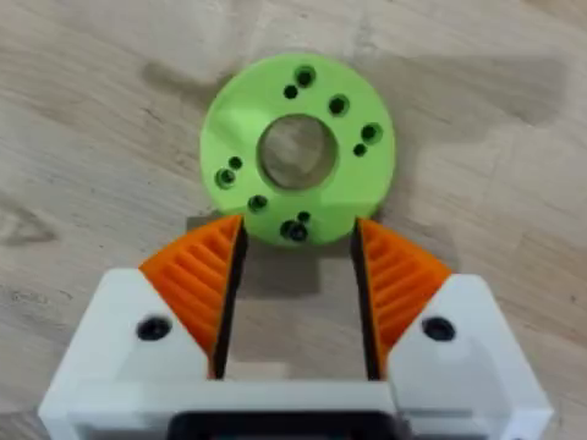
**the camera and point (99,334) less than 28 centimeters apart?**
Yes

**In this picture, how far from the camera is point (402,158)?**
The depth is 22.0 centimeters.

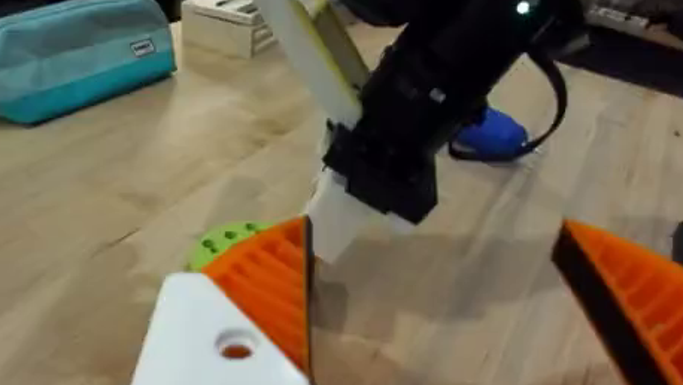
**the camera and point (443,30) less than 10 centimeters apart?**
No

**In this picture, how far from the camera is point (14,323)?**
The depth is 32.5 centimeters.

